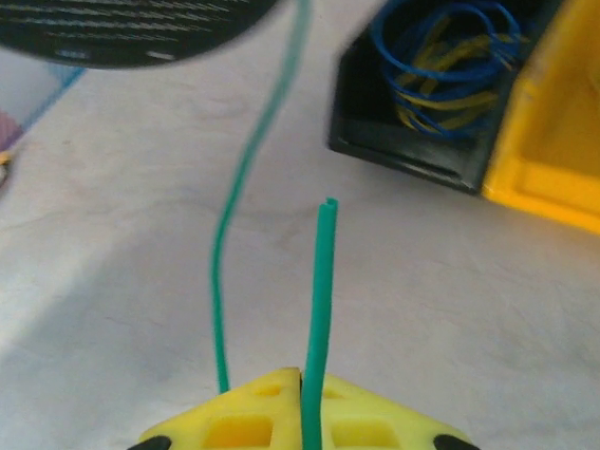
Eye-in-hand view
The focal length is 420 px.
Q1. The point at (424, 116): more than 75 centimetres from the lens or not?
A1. Nope

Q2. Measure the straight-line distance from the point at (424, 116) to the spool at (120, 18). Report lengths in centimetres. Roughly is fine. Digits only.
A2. 22

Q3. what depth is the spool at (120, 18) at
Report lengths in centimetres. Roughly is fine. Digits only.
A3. 15

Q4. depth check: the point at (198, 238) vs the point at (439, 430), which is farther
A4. point at (198, 238)

